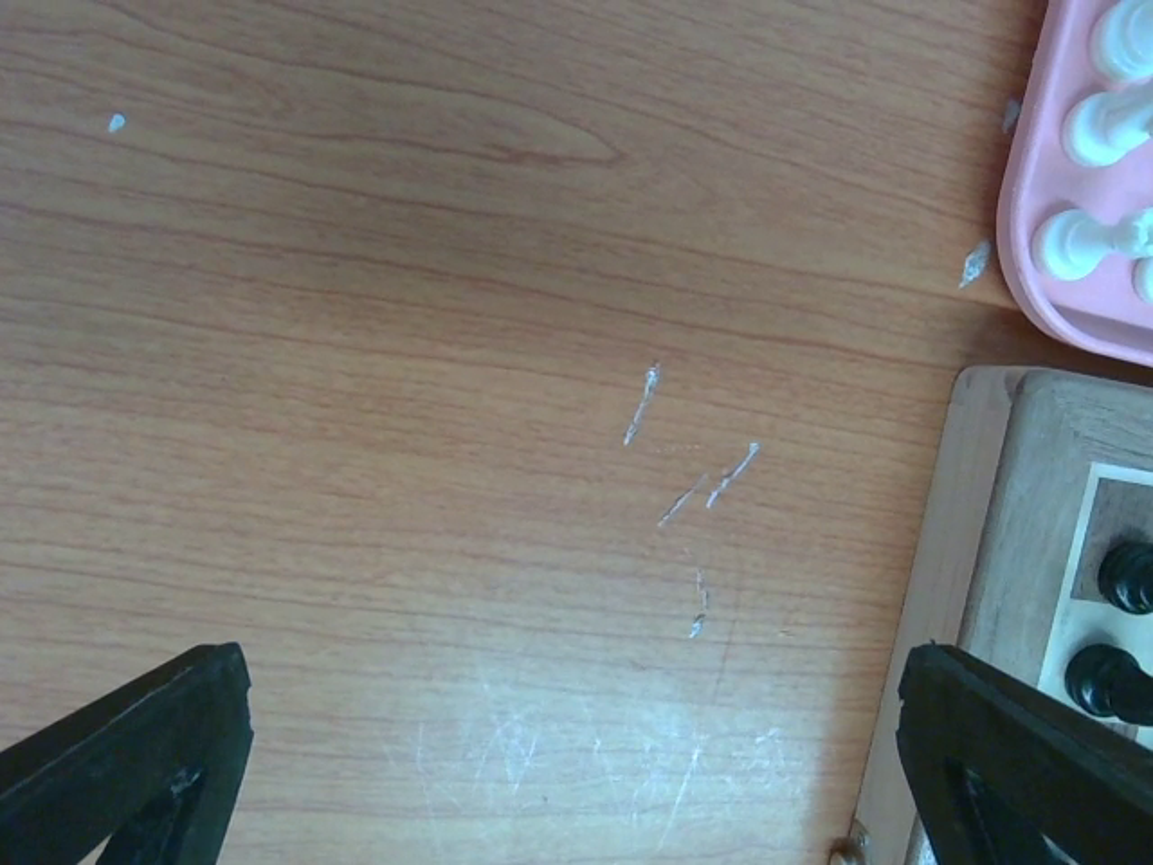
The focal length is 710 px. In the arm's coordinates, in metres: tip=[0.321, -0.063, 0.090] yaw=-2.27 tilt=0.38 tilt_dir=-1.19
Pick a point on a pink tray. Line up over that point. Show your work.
Pink tray: pixel (1094, 314)
Where the gripper would land: (515, 548)
Gap right in the image ≈ 0.155 m
Gap up in the image ≈ 0.058 m
Image right, in the arm's axes = (cos(yaw), sin(yaw)) = (cos(-2.27), sin(-2.27)) = (-0.644, -0.765)
Image up, in the arm's axes = (-sin(yaw), cos(yaw)) = (0.765, -0.644)
Move = gap right × image right + gap up × image up = 0.155 × (-0.644, -0.765) + 0.058 × (0.765, -0.644) = (-0.055, -0.156) m
New position = tip + move = (0.321, -0.063) + (-0.055, -0.156) = (0.266, -0.219) m
Length of the move = √((-0.055)² + (-0.156)²) = 0.165 m
Lined up before the move (within 0.02 m)? 0.165 ≥ 0.02, so no
